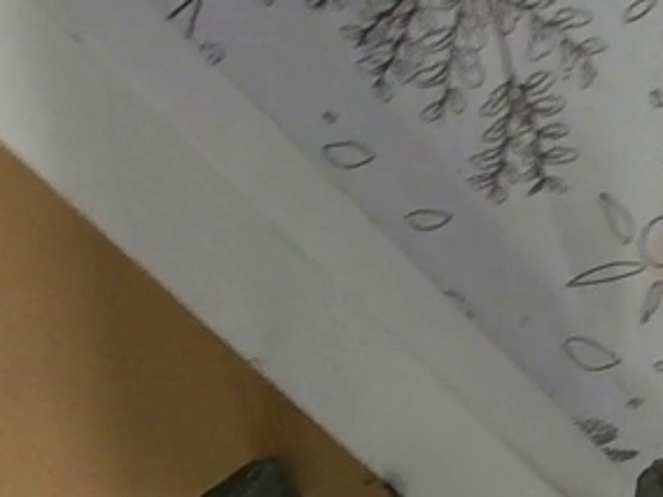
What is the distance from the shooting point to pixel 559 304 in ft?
0.51

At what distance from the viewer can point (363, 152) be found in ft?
0.49

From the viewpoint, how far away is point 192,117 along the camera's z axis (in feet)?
0.44

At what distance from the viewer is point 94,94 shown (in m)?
0.13

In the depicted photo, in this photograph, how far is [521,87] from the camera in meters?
0.14

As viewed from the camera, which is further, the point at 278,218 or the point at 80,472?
the point at 80,472

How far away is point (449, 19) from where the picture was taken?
0.14 m

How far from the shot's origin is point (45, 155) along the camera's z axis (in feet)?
0.43

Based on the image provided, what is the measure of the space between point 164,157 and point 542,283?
0.06m

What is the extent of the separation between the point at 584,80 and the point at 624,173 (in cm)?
1.5

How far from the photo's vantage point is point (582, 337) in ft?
0.51

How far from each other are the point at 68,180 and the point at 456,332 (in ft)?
0.19

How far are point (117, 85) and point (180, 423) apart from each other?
5.1cm

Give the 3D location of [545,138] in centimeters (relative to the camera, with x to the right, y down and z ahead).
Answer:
(3.1, -1.6, 14.5)

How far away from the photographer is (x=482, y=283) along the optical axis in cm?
15.5

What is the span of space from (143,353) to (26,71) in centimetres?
4.2

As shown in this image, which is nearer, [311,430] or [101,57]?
[101,57]

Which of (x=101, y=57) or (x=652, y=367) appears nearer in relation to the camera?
(x=101, y=57)

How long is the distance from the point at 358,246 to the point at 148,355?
3.4 centimetres

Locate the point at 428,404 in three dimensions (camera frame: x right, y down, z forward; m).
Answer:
(0.014, 0.022, 0.139)

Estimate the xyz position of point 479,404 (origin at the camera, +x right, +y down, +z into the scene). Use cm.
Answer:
(2.1, 2.3, 14.3)
